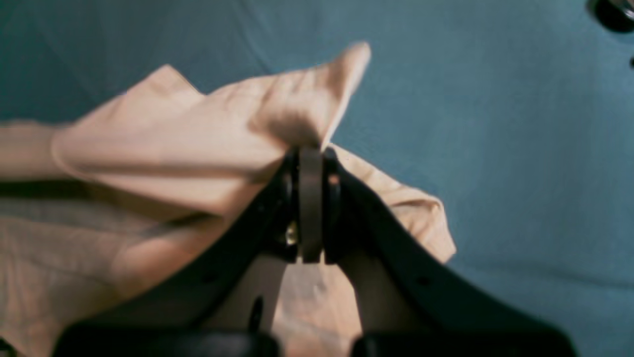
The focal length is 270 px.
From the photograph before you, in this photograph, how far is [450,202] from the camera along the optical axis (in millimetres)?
182

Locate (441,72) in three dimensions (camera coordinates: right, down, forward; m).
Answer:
(0.086, -0.074, 0.189)

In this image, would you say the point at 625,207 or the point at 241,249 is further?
the point at 625,207

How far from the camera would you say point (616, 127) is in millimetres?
170

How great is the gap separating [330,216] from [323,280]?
10.7cm

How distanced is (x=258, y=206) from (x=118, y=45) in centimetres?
23.9

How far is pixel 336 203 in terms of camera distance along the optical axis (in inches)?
3.67

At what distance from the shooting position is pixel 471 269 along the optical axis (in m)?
0.18

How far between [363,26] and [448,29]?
0.06 metres

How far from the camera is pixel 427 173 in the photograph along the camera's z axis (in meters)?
0.19

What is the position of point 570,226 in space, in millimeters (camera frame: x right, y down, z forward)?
(161, 30, 171)

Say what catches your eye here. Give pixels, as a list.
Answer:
- T-shirt (173,143)

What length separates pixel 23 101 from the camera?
0.24 meters

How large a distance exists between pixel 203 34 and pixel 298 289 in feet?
0.68

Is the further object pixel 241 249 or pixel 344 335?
pixel 344 335

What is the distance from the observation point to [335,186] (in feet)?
0.31

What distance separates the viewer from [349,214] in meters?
0.09
